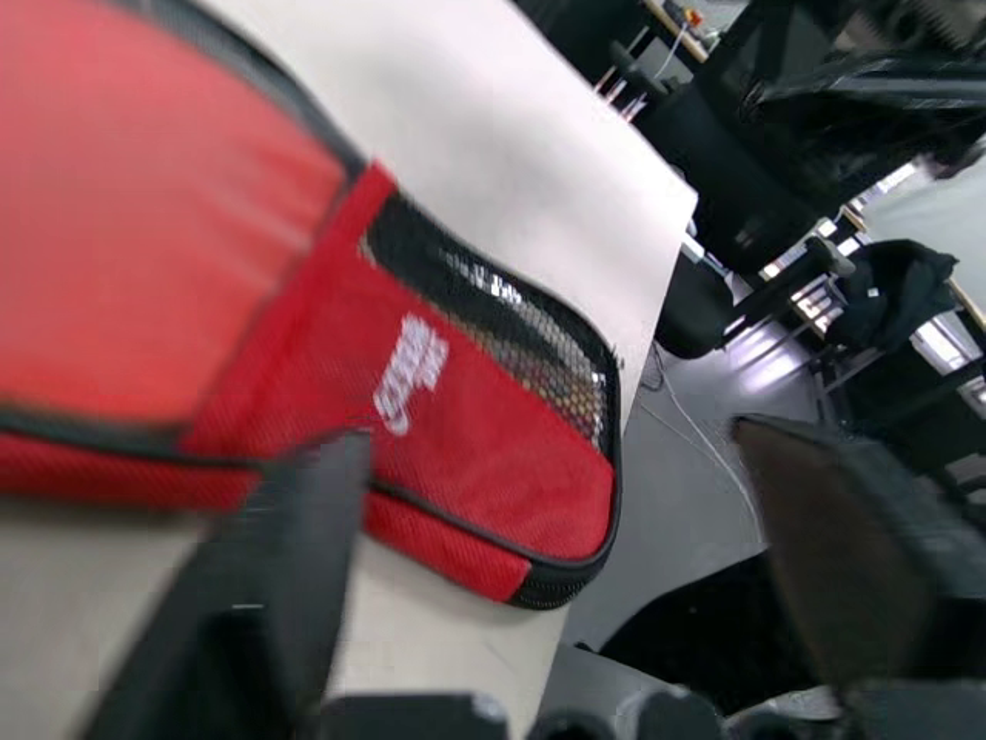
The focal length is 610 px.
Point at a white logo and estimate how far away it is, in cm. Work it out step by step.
Location: (419, 355)
Edge pixels: (387, 368), (433, 386)
Apparent span = sqrt((433 - 387)^2 + (386 - 368)^2) = 49 px
Physical span ≈ 1.5 cm
Depth = focal length * physical span / apparent span = 610 * 1.5 / 49 = 18.7 cm
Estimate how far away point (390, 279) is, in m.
0.198
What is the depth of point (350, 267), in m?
0.189
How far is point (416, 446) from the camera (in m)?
0.166
